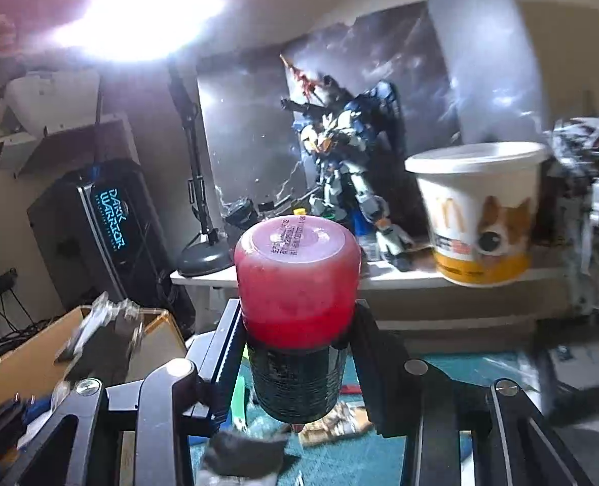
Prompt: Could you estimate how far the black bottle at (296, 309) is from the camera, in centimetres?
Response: Somewhere near 8.8 centimeters.

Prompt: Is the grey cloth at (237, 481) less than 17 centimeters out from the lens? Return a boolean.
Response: false

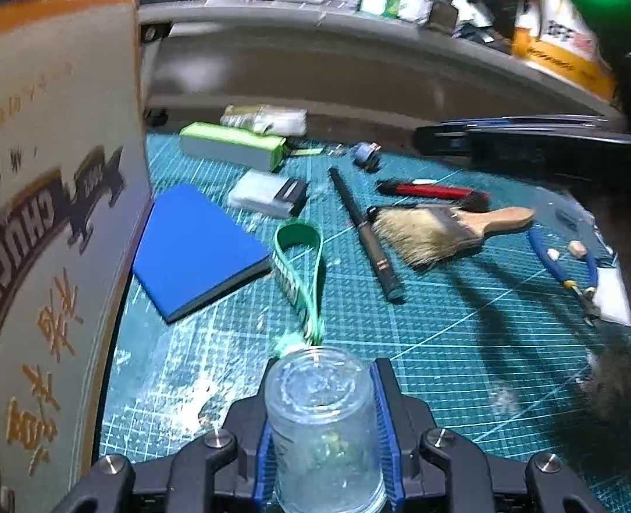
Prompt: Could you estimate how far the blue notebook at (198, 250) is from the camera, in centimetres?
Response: Somewhere near 21.1 centimeters.

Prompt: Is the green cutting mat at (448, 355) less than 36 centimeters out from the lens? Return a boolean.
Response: true

